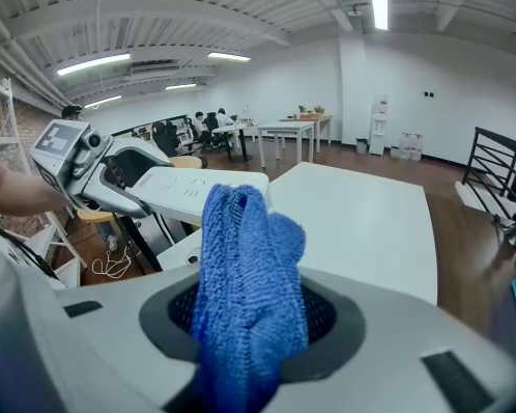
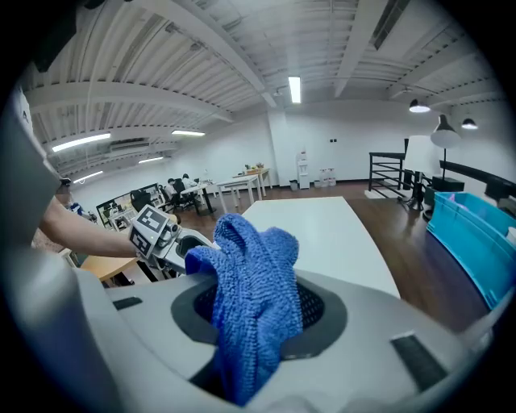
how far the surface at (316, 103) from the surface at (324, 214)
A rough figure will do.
About 4138 millimetres.
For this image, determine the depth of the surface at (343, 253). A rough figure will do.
About 303 millimetres.
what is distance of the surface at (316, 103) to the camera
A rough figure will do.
About 2841 millimetres.
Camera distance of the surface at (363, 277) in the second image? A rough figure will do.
About 212 millimetres.
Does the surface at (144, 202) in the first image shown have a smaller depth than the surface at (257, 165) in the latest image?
Yes.
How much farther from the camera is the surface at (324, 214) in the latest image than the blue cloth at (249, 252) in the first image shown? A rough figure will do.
471 millimetres.
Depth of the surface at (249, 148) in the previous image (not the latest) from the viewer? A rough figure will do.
About 4128 millimetres.
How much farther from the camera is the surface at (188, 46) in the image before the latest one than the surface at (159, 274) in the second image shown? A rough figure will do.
1233 millimetres.
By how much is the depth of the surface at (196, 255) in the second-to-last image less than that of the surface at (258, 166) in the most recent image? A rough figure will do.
3812 millimetres.
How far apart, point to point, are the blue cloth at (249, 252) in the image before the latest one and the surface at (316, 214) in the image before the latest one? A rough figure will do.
About 439 millimetres.
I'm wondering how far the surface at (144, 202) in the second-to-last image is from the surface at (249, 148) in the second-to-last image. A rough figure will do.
About 4285 millimetres.
